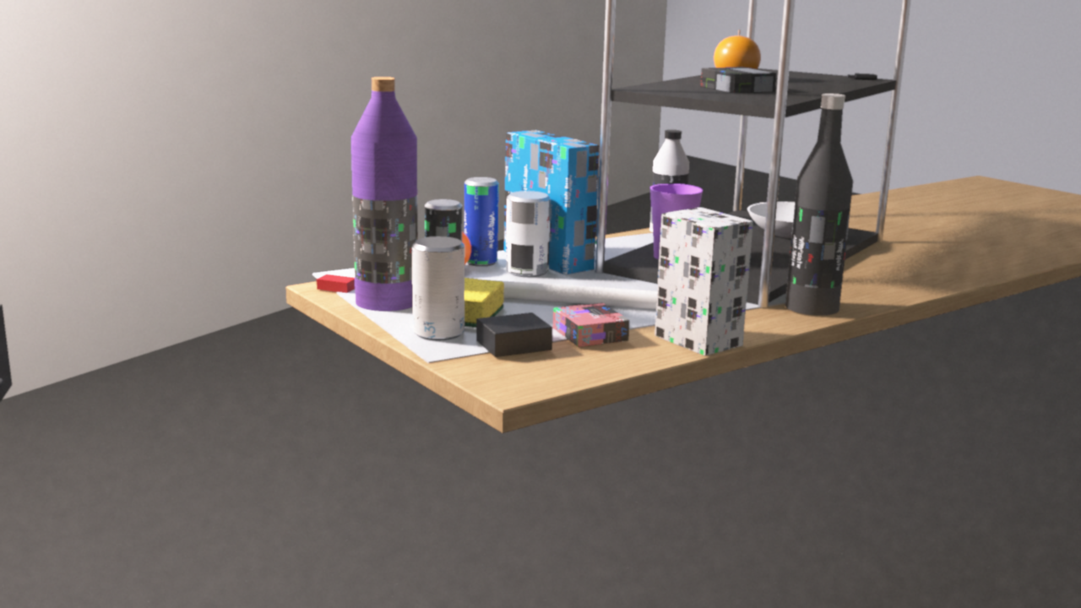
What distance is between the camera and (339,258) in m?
4.612

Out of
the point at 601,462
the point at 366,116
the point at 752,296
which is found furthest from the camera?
the point at 601,462

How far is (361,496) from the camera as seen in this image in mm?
2929

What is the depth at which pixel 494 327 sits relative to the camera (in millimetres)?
1402

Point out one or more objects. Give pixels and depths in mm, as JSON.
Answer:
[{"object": "can", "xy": [481, 219], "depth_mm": 1756}]

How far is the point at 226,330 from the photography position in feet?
13.611

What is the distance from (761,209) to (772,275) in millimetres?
334

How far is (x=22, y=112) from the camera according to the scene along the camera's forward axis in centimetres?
335.9

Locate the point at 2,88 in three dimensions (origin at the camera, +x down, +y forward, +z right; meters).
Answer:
(-0.629, 3.296, -1.566)

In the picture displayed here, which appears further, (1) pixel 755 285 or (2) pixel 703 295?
(1) pixel 755 285

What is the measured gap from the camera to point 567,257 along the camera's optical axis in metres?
1.742

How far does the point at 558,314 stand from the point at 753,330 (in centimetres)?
26.7

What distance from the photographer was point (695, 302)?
4.645 ft

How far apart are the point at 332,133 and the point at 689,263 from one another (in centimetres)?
325.4

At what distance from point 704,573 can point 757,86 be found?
51.75 inches

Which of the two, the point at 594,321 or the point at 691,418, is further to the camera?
the point at 691,418

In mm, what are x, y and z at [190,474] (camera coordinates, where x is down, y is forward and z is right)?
(455, 3026, -936)

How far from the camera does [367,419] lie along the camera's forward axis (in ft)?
11.171
